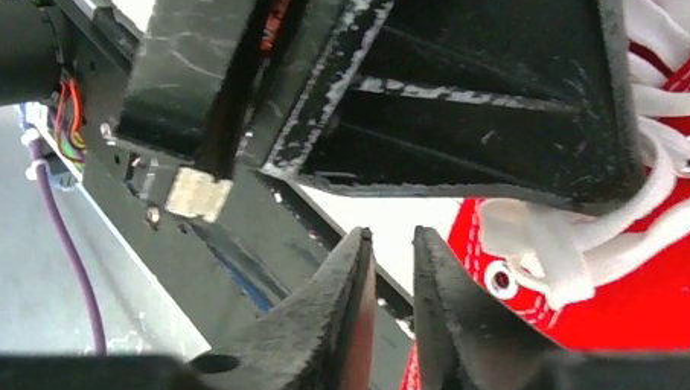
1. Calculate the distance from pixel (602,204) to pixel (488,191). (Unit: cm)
2.8 cm
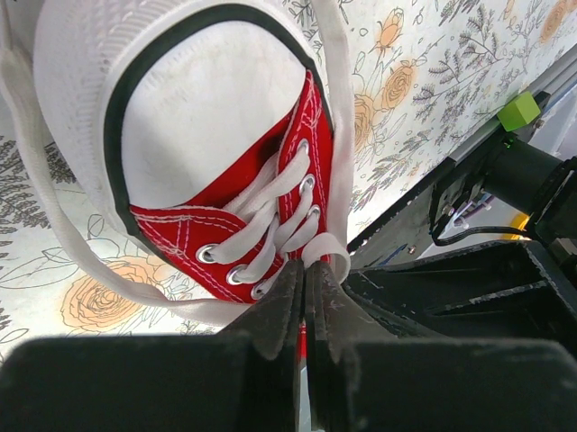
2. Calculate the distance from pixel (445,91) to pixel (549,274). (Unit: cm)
16.9 cm
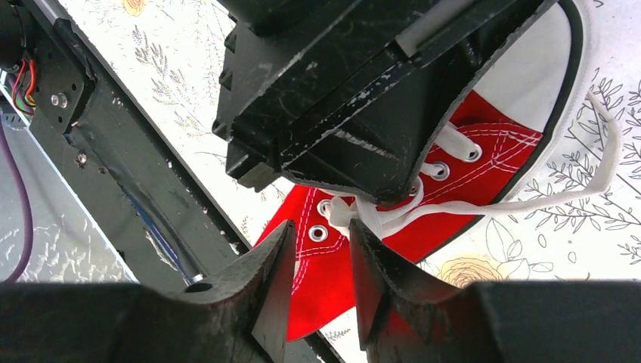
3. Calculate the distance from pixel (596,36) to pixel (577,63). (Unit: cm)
1.0 cm
